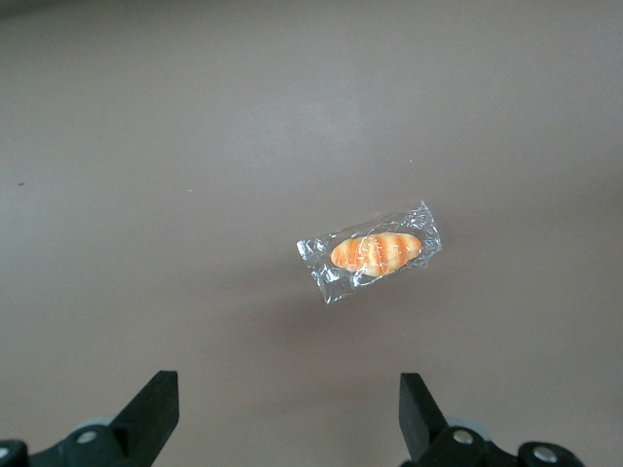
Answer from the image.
Prompt: distance camera point 530,139
Use centimeters.
Response: 54.5 centimeters

Prompt: whats closer to the camera point 209,400 or point 503,107
Response: point 503,107

Prompt: How far is point 392,53 from where the picture was taken (centimeters)?
Response: 53.3 centimeters

Prompt: What is the true 3D distance from point 452,213 to point 569,296 (centimeters)?
Response: 22.6 centimeters

